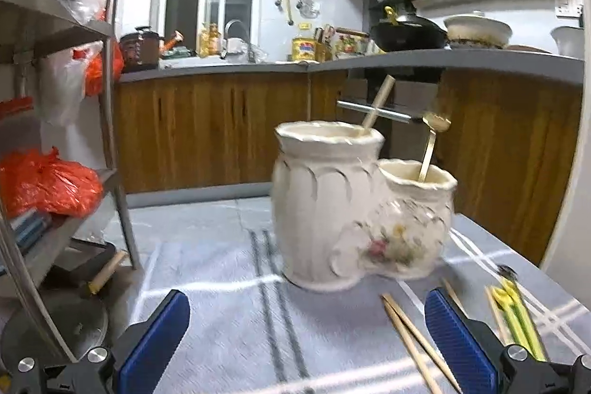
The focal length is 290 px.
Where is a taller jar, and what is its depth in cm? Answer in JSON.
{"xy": [327, 180], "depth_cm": 20.3}
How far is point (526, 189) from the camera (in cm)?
43.4
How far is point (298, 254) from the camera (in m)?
0.233
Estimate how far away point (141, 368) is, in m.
0.067
